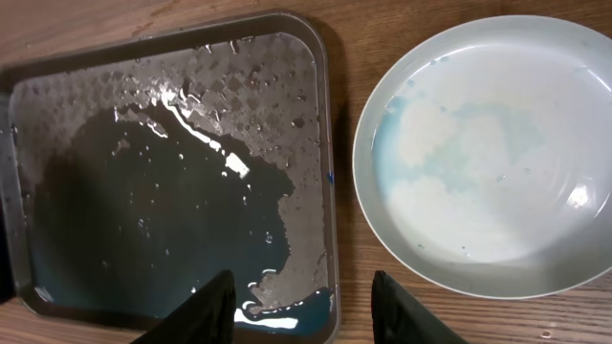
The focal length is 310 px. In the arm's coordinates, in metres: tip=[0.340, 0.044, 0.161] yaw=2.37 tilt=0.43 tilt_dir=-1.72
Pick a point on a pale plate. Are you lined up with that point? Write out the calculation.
Pale plate: at (478, 152)
Going straight down, the gripper lands at: (353, 201)
Error right in the picture ~ 0.089 m
Error up in the picture ~ 0.038 m
Picture right, in the arm's axes = (cos(yaw), sin(yaw)) = (cos(2.37), sin(2.37)) = (-0.717, 0.697)
Picture up, in the arm's axes = (-sin(yaw), cos(yaw)) = (-0.697, -0.717)
Move = error right * picture right + error up * picture up = 0.089 * (-0.717, 0.697) + 0.038 * (-0.697, -0.717) = (-0.090, 0.035) m
New position = tip + move = (0.340, 0.044) + (-0.090, 0.035) = (0.250, 0.079) m
Length of the move = sqrt((-0.090)**2 + 0.035**2) = 0.097 m
Lined up (within 0.02 m)? 0.097 >= 0.02, so no
